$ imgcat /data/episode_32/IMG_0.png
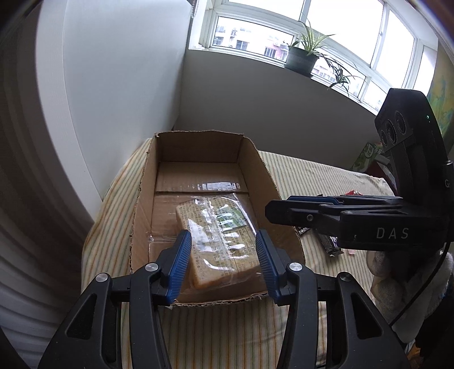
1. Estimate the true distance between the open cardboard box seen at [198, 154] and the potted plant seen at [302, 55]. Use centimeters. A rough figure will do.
66 centimeters
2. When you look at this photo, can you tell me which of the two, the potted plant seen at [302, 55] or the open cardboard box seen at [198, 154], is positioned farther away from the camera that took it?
the potted plant
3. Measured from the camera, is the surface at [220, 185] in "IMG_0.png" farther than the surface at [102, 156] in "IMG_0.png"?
yes
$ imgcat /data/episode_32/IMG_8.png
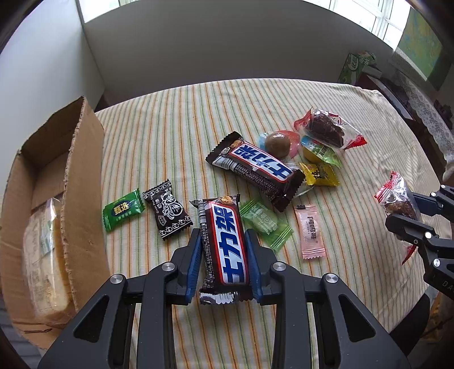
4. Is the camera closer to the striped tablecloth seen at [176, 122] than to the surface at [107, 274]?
no
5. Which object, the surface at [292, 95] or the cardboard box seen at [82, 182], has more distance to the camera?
the surface at [292, 95]
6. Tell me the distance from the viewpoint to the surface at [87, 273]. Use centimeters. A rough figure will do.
8 centimeters
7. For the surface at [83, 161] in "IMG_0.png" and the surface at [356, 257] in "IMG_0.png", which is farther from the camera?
the surface at [356, 257] in "IMG_0.png"
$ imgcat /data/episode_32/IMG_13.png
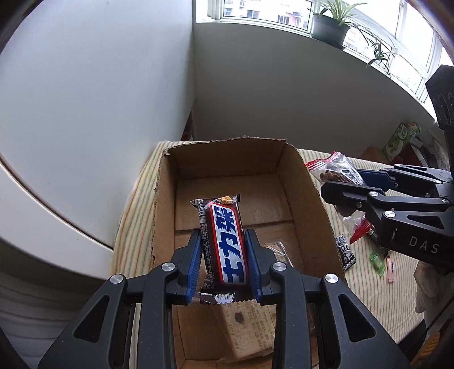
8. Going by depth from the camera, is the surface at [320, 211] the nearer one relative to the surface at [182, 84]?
yes
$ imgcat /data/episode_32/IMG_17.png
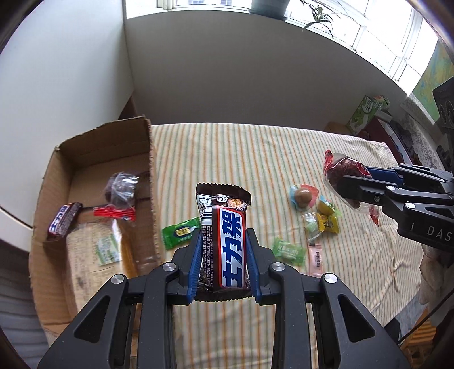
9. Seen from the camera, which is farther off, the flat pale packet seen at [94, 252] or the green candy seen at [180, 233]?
the green candy
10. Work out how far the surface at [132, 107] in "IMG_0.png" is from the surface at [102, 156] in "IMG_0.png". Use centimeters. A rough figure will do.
12 centimeters
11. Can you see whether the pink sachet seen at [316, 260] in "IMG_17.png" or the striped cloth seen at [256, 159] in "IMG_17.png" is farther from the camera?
the striped cloth
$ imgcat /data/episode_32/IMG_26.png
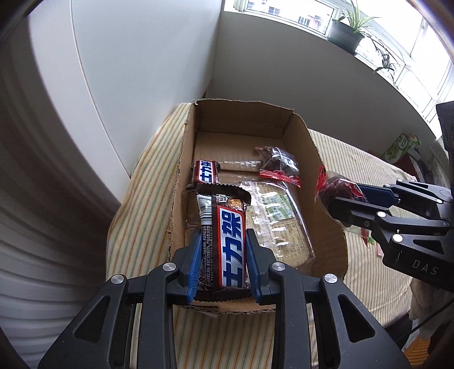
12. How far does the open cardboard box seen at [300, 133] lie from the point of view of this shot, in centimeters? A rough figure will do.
23 centimeters
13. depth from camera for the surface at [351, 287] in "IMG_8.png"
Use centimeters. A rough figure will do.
11 centimeters
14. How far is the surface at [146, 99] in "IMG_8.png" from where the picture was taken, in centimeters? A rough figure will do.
21 centimeters
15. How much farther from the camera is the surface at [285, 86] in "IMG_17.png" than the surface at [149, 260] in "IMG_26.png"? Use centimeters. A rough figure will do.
43 centimeters
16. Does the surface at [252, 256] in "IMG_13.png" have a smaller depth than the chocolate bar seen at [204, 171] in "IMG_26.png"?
yes
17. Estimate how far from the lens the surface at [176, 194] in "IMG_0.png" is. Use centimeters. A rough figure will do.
26 centimeters
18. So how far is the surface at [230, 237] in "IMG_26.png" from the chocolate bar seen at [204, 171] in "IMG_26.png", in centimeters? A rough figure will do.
10 centimeters
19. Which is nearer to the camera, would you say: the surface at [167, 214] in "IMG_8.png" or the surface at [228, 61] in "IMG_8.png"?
the surface at [167, 214] in "IMG_8.png"
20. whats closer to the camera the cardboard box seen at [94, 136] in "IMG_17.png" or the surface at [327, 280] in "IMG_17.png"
the surface at [327, 280] in "IMG_17.png"
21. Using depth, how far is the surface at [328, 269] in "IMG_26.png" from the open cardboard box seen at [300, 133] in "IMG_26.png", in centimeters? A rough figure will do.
19 centimeters
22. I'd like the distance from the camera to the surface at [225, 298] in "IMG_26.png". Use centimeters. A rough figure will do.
9 centimeters
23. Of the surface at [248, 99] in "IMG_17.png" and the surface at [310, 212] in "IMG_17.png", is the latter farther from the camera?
no
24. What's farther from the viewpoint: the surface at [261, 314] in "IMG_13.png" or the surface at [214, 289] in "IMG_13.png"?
the surface at [261, 314] in "IMG_13.png"
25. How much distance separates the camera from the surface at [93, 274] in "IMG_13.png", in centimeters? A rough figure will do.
12 centimeters
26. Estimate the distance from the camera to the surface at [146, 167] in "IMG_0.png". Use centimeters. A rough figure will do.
21 centimeters
